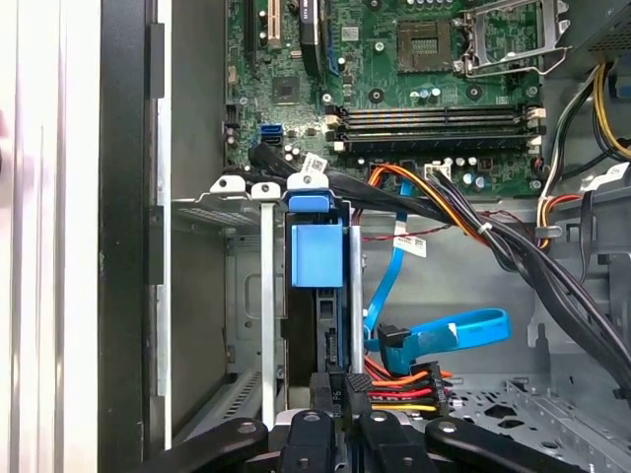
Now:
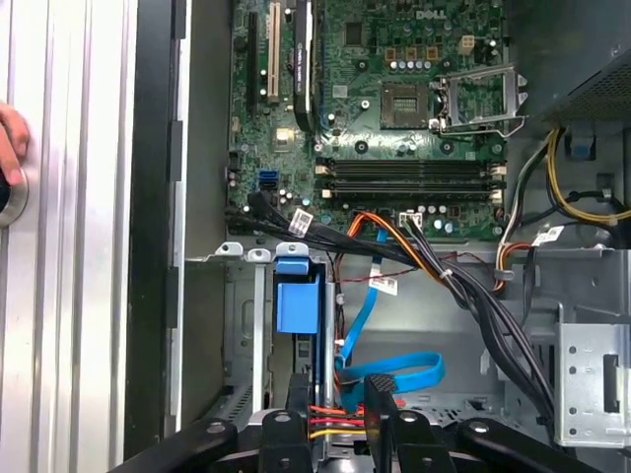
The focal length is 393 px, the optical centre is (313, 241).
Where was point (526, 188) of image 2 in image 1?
[567, 137]
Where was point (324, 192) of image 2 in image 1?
[337, 144]
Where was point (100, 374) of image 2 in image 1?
[86, 366]
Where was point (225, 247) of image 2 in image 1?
[222, 183]
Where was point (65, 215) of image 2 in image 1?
[43, 187]
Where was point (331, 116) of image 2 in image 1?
[341, 60]
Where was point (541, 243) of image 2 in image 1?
[600, 186]
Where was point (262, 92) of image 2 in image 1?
[262, 35]
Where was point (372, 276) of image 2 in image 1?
[397, 234]
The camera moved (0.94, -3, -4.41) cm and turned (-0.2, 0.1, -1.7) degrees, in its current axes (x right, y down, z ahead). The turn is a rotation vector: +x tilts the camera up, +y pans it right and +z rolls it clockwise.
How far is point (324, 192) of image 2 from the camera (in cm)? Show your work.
In image 1: (337, 144)
Lens distortion: small
With the camera's turn undone = (337, 144) rotated by (0.2, -0.1, 1.7) degrees = (339, 143)
Shift in y = 143 − 192 = -49 px
Pixels from centre = 143 − 241 = -98 px
Depth = (focal length × move down − pixels from centre × move ahead) ÷ shift = (393 × (-3) − (-98) × (-4.41)) ÷ (-49) = (-1179 − 432.18) ÷ (-49) = -1611.18 ÷ (-49) = 32.9 cm
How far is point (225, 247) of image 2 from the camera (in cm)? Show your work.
In image 1: (222, 183)
Lens distortion: small
With the camera's turn undone = (222, 183) rotated by (0.2, -0.1, 1.7) degrees = (223, 179)
Shift in y = 179 − 247 = -68 px
Pixels from centre = 179 − 241 = -62 px
Depth = (focal length × move down − pixels from centre × move ahead) ÷ shift = (393 × (-3) − (-62) × (-4.41)) ÷ (-68) = (-1179 − 273.42) ÷ (-68) = -1452.42 ÷ (-68) = 21.4 cm
